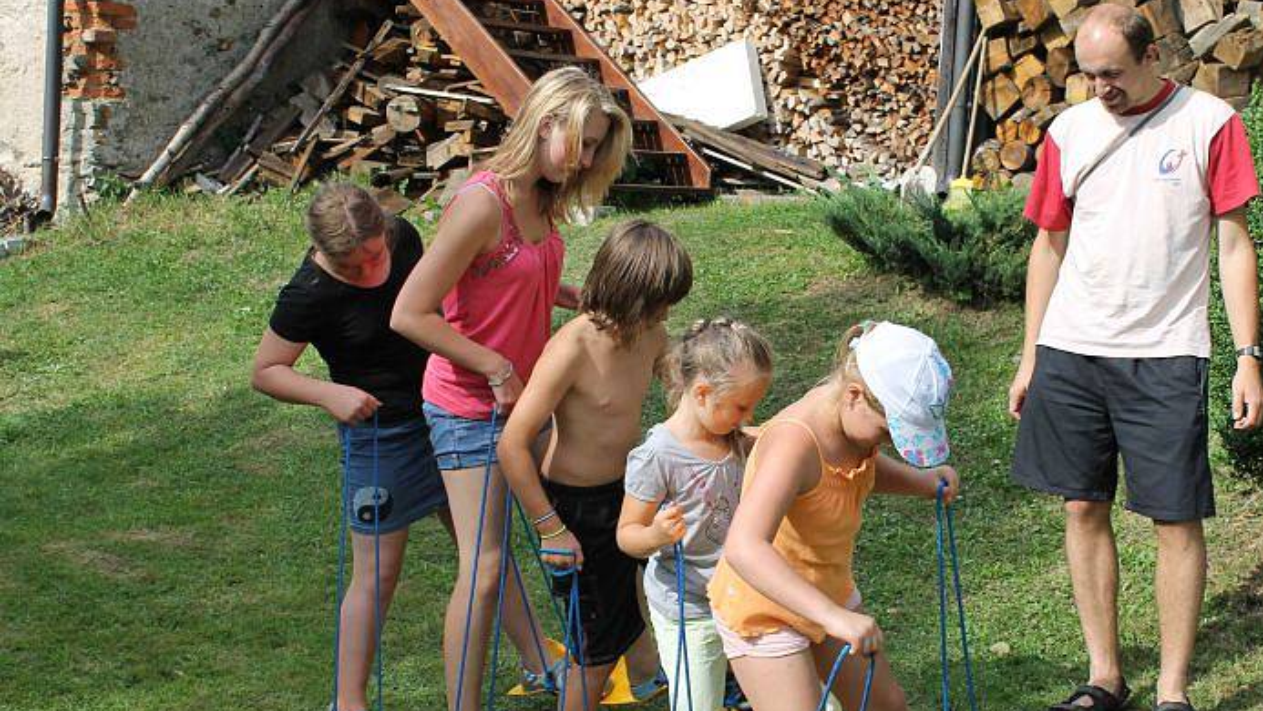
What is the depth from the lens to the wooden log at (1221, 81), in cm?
830.5
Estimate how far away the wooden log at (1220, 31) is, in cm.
837.5
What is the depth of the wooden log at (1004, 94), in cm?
940.6
